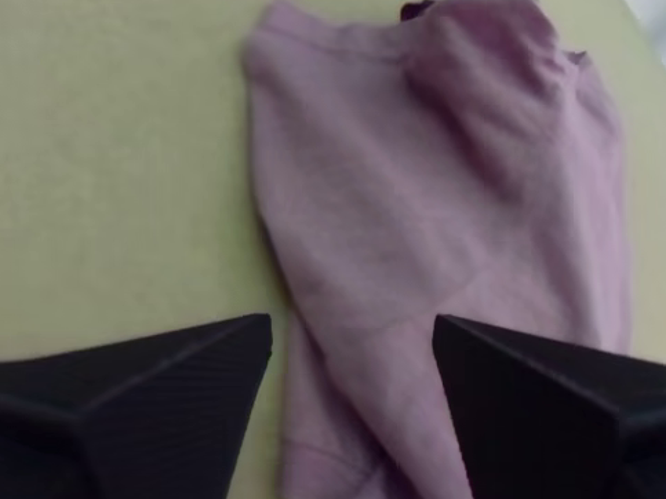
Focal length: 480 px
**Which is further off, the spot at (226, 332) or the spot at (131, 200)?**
spot at (131, 200)

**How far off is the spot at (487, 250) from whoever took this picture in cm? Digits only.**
15.2

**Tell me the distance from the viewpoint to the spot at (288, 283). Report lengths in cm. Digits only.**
15.8

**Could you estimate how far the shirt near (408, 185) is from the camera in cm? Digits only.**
16.1

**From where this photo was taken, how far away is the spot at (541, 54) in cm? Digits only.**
15.5

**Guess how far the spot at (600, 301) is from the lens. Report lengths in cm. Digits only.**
14.8

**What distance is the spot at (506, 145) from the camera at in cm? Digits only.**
16.1

